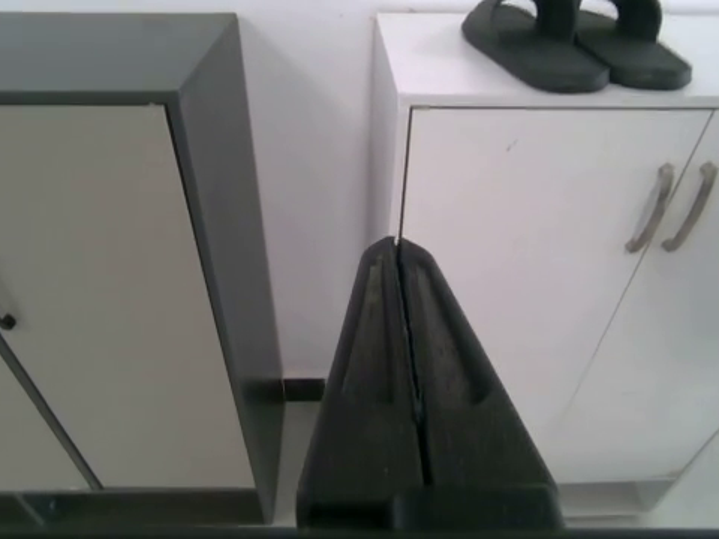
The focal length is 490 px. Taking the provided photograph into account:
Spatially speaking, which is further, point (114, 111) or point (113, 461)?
point (113, 461)

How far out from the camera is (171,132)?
35.3 centimetres

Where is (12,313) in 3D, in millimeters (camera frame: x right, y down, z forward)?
(-331, 42, 459)

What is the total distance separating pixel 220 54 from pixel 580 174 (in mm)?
336

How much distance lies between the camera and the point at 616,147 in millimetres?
369

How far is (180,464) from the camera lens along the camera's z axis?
0.657m

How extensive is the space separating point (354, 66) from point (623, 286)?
37.6cm

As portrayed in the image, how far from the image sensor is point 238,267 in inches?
21.48

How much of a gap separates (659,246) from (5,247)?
22.49 inches

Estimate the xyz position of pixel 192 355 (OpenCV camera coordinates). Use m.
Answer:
(-0.174, 0.090, 0.507)

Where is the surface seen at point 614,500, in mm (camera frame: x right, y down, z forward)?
(435, 394, 819)

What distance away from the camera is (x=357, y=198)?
26.90 inches

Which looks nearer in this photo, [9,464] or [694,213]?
[694,213]

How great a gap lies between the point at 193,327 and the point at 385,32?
34.0 centimetres

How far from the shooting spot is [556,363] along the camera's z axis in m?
0.544

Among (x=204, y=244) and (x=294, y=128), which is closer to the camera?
(x=204, y=244)

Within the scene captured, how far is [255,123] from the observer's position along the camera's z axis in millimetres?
607

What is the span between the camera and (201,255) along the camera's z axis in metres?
0.424

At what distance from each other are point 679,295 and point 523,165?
24.5cm

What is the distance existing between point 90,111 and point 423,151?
23.7 cm

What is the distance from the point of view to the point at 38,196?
0.377 meters
